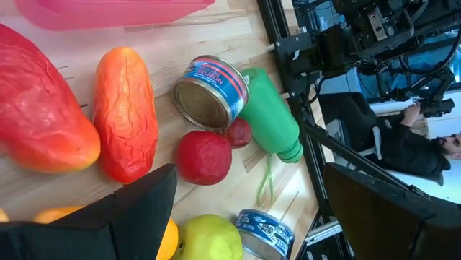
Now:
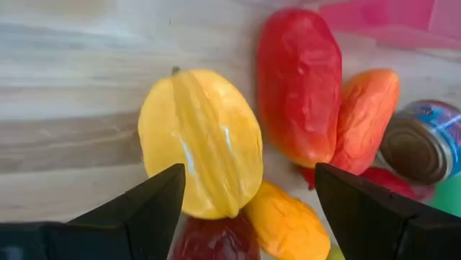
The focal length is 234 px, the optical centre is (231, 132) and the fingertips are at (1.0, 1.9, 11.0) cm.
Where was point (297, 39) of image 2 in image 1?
out of view
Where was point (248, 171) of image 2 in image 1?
out of view
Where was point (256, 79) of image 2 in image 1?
out of view
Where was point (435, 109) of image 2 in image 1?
[196, 64]
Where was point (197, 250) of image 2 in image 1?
out of view
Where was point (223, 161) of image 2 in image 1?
out of view
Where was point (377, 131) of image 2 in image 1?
[139, 103]
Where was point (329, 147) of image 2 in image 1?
[83, 140]
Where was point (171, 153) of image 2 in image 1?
out of view
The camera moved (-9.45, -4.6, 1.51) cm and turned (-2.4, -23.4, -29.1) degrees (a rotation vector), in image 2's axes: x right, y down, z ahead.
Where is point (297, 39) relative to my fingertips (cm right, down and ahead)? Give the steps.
In image 1: out of view, so can't triangulate
Depth ≈ 15.4 cm
Right of the camera = (x - centre x) * depth / focal length = (297 - 231) * 15.4 / 234 = 4.3 cm
Down from the camera = (y - centre y) * depth / focal length = (39 - 132) * 15.4 / 234 = -6.1 cm
From the fingertips = (right, down, depth) - fingertips = (4.3, -6.1, 15.4) - (1.0, 1.9, 11.0) = (3.3, -8.0, 4.4) cm
Would closing now pinch that exact spot? no
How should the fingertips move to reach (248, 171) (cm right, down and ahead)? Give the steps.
In image 1: out of view, so can't triangulate
Depth ≈ 15.1 cm
Right of the camera = (x - centre x) * depth / focal length = (248 - 231) * 15.1 / 234 = 1.1 cm
Down from the camera = (y - centre y) * depth / focal length = (171 - 132) * 15.1 / 234 = 2.5 cm
From the fingertips = (right, down, depth) - fingertips = (1.1, 2.5, 15.1) - (1.0, 1.9, 11.0) = (0.1, 0.6, 4.1) cm
Would closing now pinch that exact spot? no
